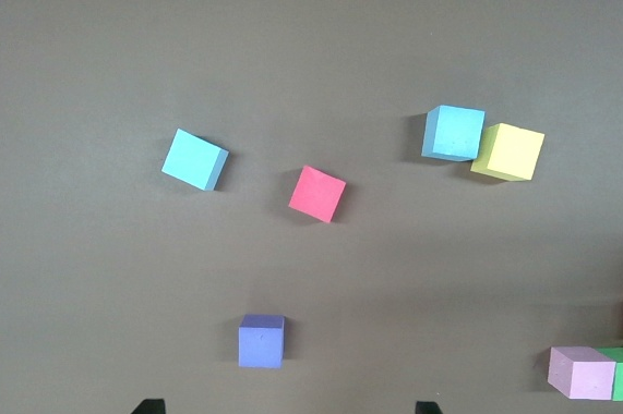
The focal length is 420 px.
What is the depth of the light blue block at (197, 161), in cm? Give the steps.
Physical size ≈ 6.9 cm
Edge pixels: (170, 150), (220, 171)
Size in pixels = √((220 - 170)² + (171 - 150)²) = 54 px
Distance = focal length × physical size / size in pixels = 420 × 6.9 / 54 = 53.7 cm
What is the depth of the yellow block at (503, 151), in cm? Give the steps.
Physical size ≈ 7.4 cm
Edge pixels: (480, 145), (536, 160)
Size in pixels = √((536 - 480)² + (160 - 145)²) = 58 px
Distance = focal length × physical size / size in pixels = 420 × 7.4 / 58 = 53.6 cm
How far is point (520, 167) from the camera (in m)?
0.555
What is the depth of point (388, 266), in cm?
63.8
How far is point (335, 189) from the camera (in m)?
0.556
